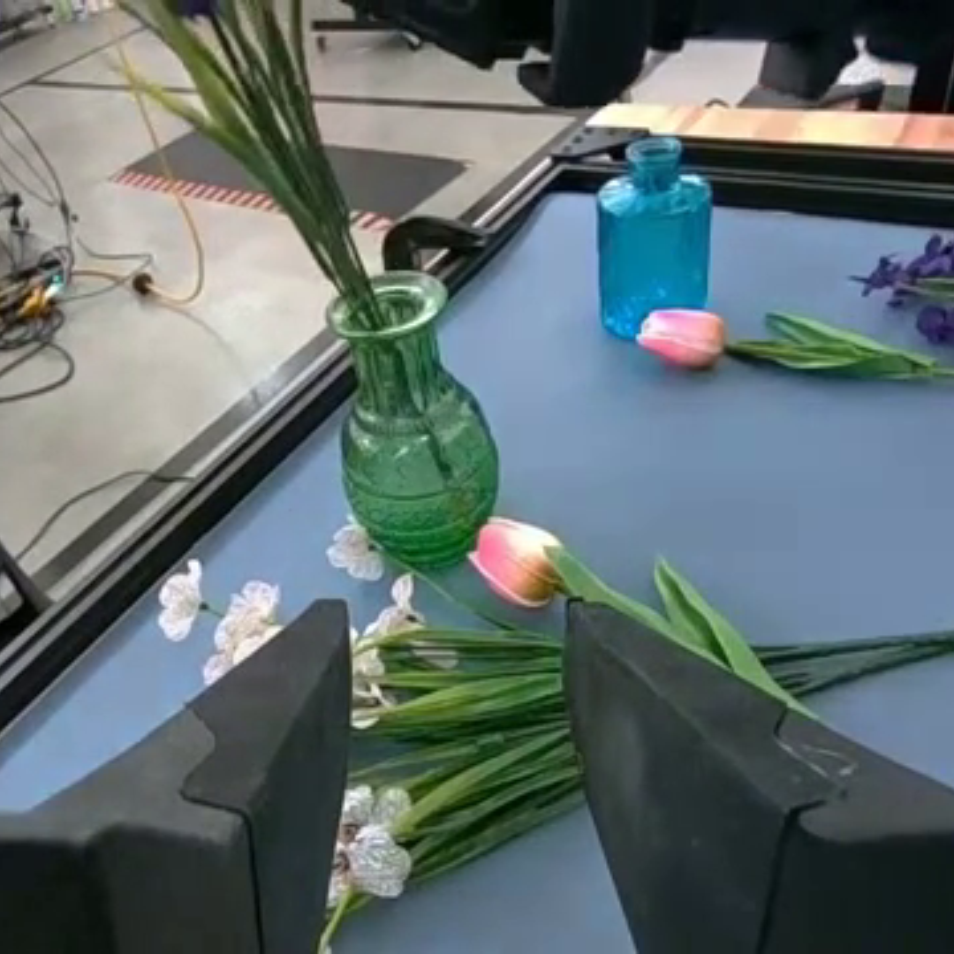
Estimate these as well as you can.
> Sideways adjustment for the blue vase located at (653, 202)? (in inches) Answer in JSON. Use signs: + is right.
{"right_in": 5}
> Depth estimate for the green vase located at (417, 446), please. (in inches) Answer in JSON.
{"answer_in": 14}
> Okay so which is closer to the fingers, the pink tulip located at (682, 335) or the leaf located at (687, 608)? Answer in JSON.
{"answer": "leaf"}
